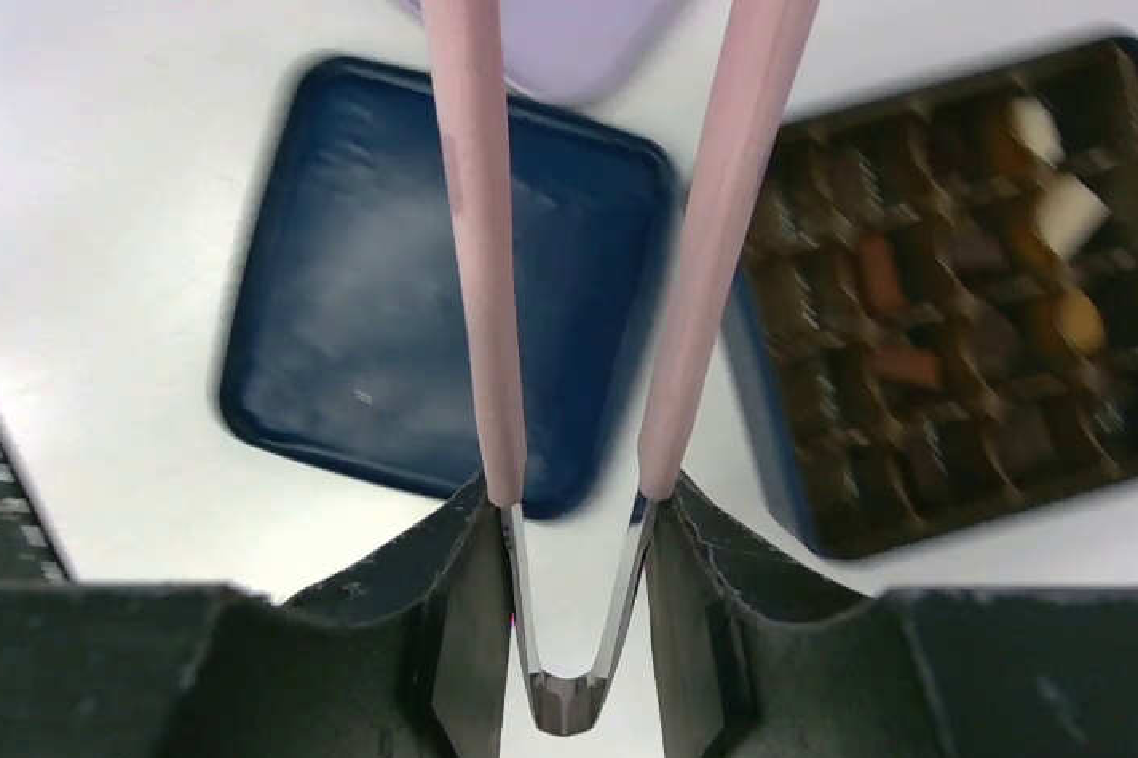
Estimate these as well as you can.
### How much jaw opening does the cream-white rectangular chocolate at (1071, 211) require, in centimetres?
2.9 centimetres.

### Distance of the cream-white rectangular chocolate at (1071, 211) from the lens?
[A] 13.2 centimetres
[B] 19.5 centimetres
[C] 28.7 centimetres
[C]

